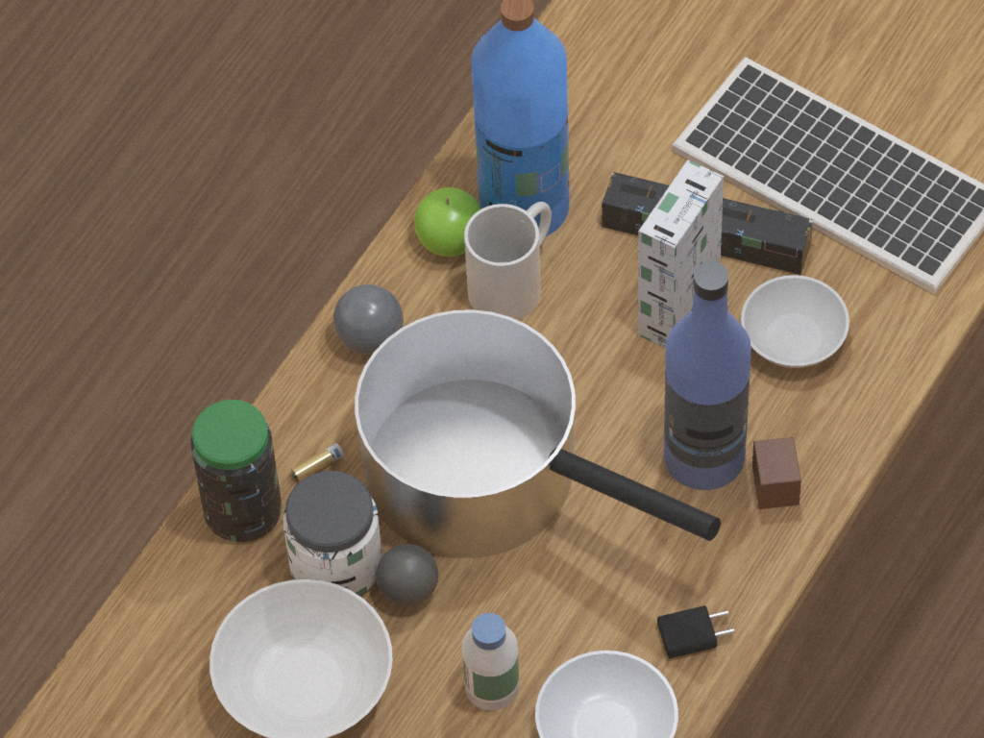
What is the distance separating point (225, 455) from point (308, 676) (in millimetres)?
216

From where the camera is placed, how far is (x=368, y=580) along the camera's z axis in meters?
3.43

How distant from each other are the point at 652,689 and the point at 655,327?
37.8 cm

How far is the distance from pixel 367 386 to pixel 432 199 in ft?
0.79

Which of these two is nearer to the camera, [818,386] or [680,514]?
[680,514]

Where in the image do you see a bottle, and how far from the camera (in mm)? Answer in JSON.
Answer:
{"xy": [706, 387], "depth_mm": 3343}

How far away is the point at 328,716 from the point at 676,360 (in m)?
0.45

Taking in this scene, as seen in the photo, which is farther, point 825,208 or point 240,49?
point 240,49

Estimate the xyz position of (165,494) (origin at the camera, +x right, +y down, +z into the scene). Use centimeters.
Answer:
(-38.8, 14.9, 448.6)

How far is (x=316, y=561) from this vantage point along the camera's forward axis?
337.6 cm

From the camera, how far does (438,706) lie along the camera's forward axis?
338.2 cm

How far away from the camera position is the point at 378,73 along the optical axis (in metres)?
4.81

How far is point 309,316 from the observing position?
15.143ft

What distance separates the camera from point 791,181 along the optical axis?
366.1 cm

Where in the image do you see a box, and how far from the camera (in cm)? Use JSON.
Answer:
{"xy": [739, 224], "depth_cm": 360.2}

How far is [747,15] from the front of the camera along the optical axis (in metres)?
3.79

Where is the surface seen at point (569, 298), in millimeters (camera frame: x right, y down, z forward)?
(74, -68, 3612)

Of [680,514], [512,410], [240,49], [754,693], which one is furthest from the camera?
[240,49]

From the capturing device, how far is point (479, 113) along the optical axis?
351.2 centimetres
